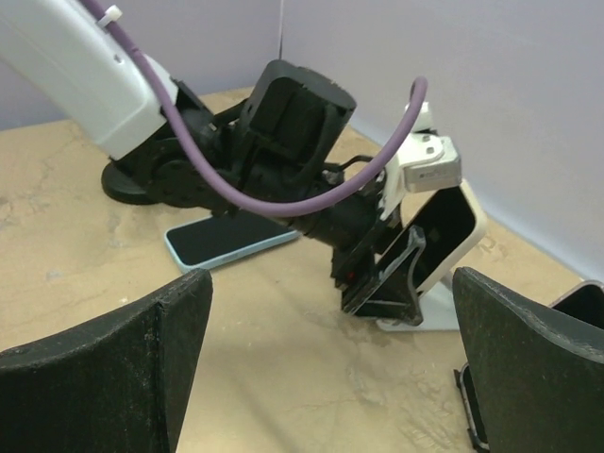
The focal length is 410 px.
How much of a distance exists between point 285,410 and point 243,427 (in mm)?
37

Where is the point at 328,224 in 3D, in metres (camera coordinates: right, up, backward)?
(0.022, 0.002, -0.334)

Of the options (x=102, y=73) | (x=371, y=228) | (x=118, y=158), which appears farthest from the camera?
(x=371, y=228)

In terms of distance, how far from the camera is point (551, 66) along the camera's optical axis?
484mm

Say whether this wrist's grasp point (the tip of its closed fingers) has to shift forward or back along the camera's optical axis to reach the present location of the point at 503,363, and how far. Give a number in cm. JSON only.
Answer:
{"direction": "back", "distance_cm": 4.8}

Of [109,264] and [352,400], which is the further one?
[109,264]

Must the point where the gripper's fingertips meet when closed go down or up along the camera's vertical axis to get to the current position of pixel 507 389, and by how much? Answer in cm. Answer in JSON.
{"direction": "down", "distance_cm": 2.4}

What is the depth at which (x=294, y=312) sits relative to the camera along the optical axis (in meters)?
0.431

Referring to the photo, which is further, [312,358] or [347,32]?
[347,32]

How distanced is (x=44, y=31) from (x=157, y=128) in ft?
0.244

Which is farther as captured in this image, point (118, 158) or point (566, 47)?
point (566, 47)

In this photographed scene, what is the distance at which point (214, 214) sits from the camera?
0.321m

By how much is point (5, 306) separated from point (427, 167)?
410mm

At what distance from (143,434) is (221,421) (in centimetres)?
26.6

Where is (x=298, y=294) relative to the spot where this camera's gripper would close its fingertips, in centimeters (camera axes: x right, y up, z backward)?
(-1.4, -5.7, -30.1)

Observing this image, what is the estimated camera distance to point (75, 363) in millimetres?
75

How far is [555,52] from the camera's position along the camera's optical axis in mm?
475

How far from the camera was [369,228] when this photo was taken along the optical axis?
32.9cm

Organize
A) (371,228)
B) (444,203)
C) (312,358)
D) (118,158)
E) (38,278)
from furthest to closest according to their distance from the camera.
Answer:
(38,278)
(312,358)
(444,203)
(371,228)
(118,158)

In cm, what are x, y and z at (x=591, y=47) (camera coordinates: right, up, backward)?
(33.3, 20.6, -44.4)

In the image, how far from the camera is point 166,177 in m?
0.293

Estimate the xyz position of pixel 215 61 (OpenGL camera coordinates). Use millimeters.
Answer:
(-167, 322, -821)

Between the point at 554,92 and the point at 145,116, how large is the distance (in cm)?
48.2

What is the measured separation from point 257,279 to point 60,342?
1.239 ft

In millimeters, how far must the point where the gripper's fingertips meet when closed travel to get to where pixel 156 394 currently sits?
69

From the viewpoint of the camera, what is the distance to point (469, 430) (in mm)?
340

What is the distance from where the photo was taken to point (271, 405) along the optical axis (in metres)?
0.353
